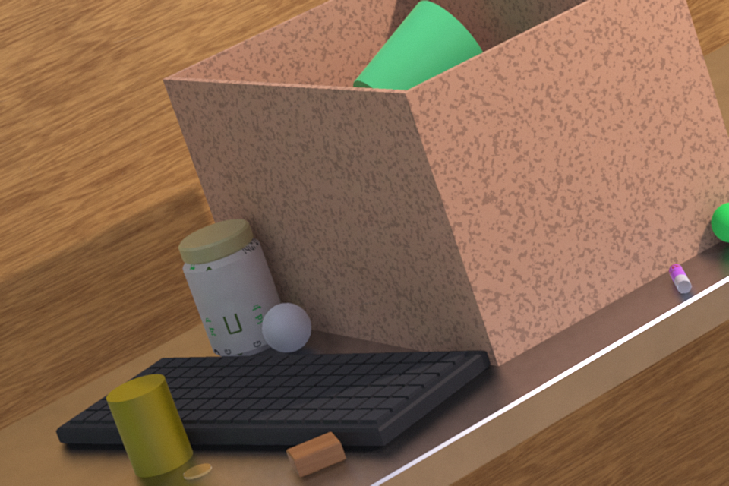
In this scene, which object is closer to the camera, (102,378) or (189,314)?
(102,378)

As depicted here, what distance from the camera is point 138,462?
217.9cm

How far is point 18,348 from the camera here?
2660 millimetres

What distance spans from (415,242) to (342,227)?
10.5 centimetres

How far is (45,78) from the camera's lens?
8.715ft

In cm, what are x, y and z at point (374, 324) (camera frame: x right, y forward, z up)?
(0.8, 229.1, -6.4)

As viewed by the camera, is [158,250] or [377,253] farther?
[158,250]

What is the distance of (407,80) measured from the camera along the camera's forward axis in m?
2.34

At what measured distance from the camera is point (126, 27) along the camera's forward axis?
2.70 meters

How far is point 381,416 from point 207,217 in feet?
2.32

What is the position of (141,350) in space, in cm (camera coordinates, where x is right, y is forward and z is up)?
(-21.0, 272.9, -10.1)

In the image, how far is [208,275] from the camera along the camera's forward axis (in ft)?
7.72

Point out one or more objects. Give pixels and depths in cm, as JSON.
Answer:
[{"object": "block", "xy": [316, 454], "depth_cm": 206.9}, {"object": "cylinder", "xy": [149, 425], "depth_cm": 216.6}]

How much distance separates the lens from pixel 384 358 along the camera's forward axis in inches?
86.77

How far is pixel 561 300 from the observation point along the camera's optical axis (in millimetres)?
2180

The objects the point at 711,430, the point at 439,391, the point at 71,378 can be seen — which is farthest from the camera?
the point at 711,430

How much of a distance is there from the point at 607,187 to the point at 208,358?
1.219 feet

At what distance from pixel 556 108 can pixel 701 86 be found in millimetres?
137
